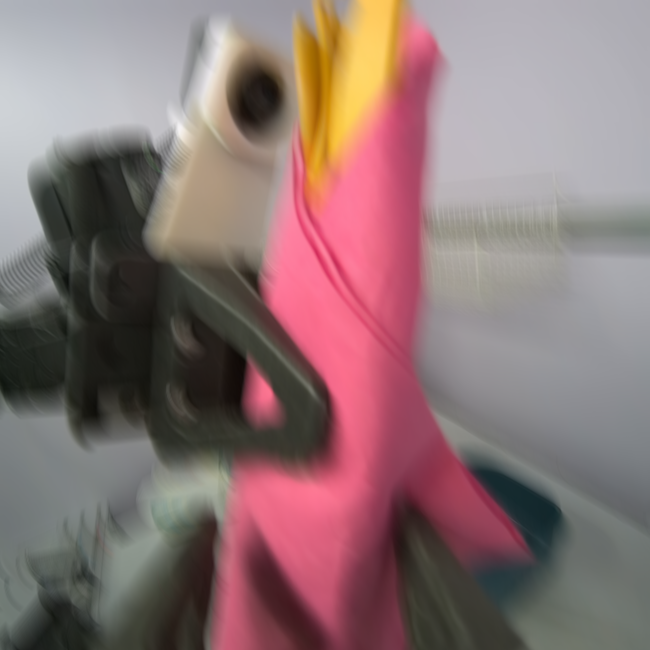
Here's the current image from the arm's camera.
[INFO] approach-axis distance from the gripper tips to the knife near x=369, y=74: 0.020m.
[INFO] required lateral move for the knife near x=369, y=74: Right.
